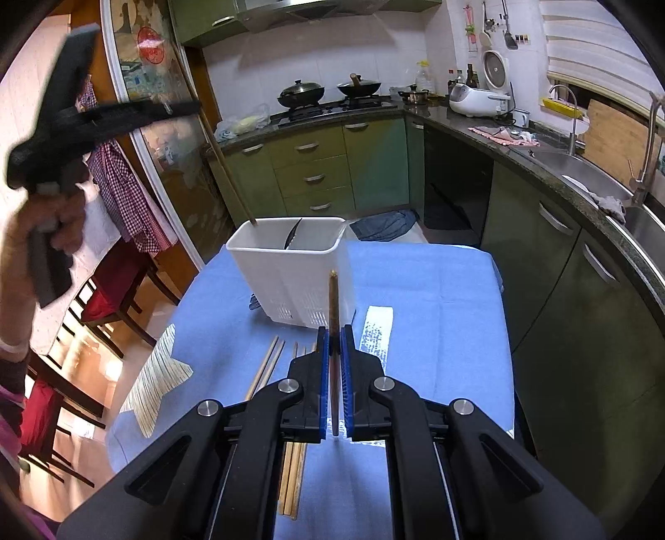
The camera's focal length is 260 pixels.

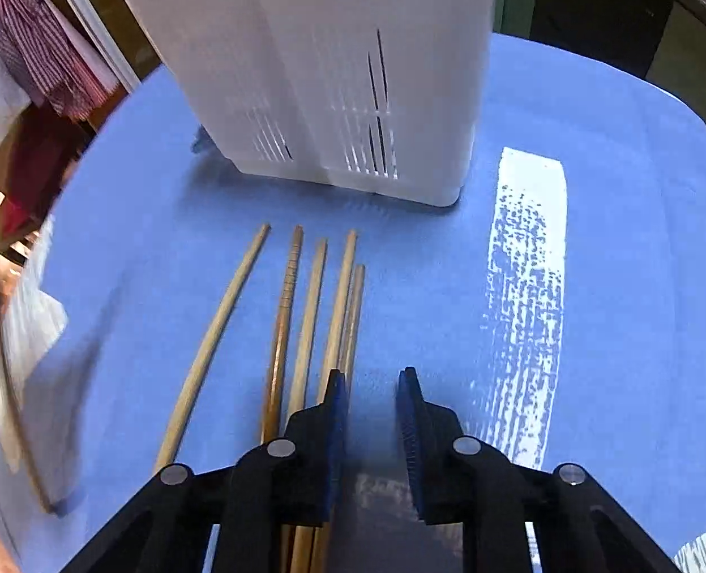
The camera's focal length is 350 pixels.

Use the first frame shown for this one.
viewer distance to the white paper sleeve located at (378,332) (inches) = 14
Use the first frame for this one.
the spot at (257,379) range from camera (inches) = 13
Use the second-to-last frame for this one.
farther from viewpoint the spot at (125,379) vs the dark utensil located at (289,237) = spot at (125,379)
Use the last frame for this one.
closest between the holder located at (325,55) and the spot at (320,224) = holder located at (325,55)
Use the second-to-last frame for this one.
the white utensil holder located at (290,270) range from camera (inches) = 11
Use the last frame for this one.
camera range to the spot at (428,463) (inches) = 3
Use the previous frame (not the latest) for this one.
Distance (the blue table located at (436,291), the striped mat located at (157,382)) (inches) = 20
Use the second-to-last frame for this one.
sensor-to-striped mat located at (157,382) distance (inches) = 14
